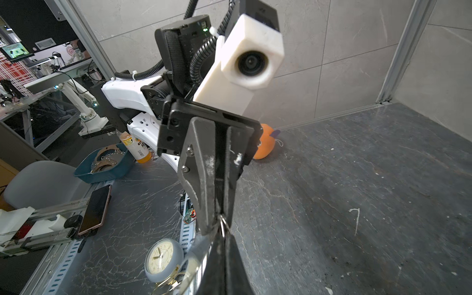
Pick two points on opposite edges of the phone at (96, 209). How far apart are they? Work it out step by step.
True size ≈ 15.6 cm
Edges: (89, 230), (104, 186)
Size in pixels = √((104 − 89)² + (230 − 186)²) = 46 px
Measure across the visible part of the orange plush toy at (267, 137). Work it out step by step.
True size ≈ 9.8 cm
Edges: (264, 157), (270, 127)
Size in pixels = √((270 − 264)² + (157 − 127)²) = 31 px
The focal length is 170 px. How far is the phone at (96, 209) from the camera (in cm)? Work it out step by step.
Depth = focal length × true size ÷ size in pixels = 170 × 15.6 ÷ 46 = 57.7 cm
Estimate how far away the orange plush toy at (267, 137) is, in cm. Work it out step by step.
Depth = focal length × true size ÷ size in pixels = 170 × 9.8 ÷ 31 = 53.7 cm
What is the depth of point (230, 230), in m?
0.108
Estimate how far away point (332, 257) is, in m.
0.353
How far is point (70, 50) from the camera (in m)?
0.642
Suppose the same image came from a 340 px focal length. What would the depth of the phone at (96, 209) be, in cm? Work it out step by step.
Depth = focal length × true size ÷ size in pixels = 340 × 15.6 ÷ 46 = 115.3 cm
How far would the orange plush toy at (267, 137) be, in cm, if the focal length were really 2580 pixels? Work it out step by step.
Depth = focal length × true size ÷ size in pixels = 2580 × 9.8 ÷ 31 = 815.6 cm
